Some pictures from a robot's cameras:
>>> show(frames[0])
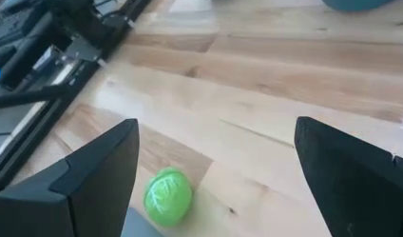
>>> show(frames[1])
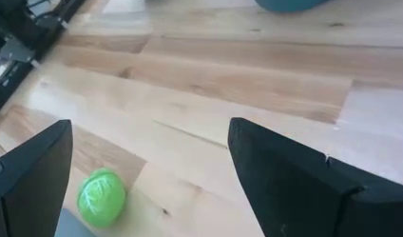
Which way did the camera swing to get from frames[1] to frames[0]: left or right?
left

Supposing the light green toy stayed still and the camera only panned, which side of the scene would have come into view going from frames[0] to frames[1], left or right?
right

